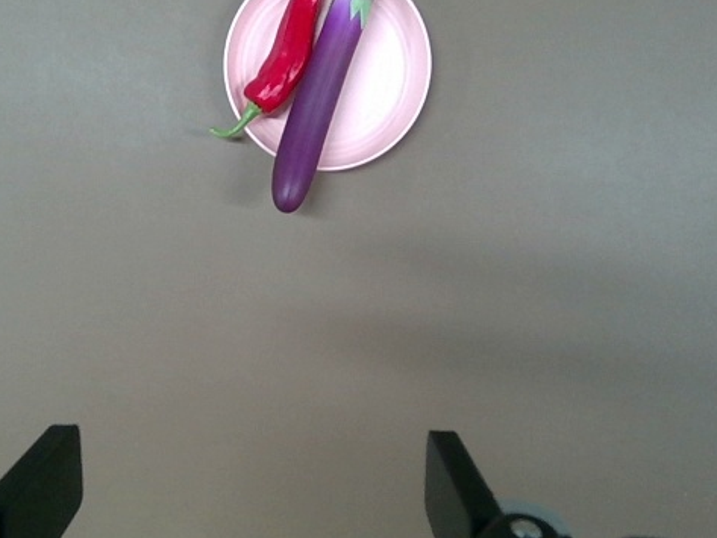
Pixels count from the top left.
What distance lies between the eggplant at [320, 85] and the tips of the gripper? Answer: 42.3 cm
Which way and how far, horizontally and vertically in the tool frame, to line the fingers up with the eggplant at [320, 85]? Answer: right 3.6 cm; up 17.2 cm
